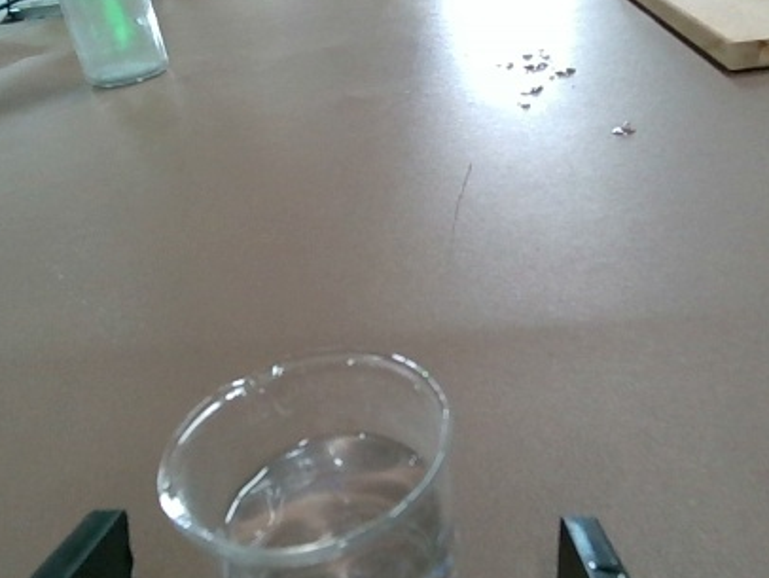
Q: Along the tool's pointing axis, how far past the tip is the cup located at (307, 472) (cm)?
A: Looks like 2.5 cm.
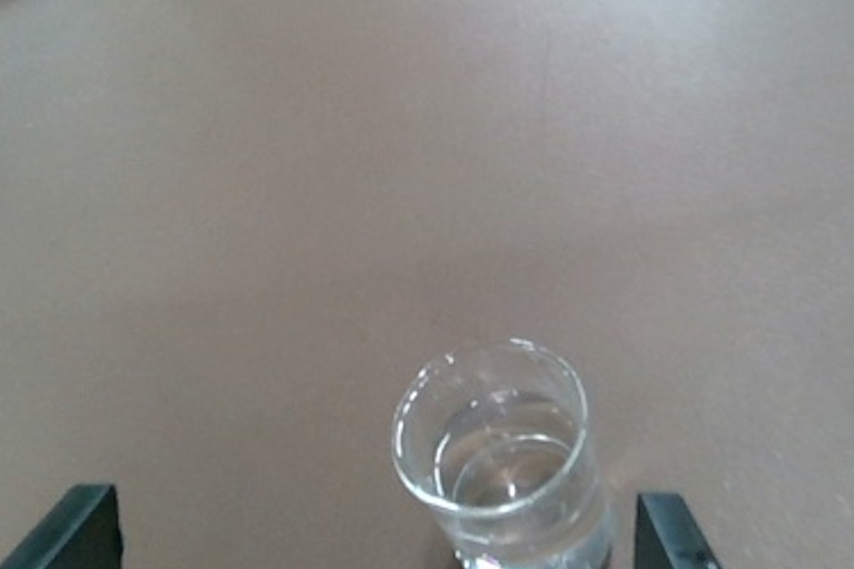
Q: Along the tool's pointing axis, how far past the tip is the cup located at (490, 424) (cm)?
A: Looks like 11.0 cm.
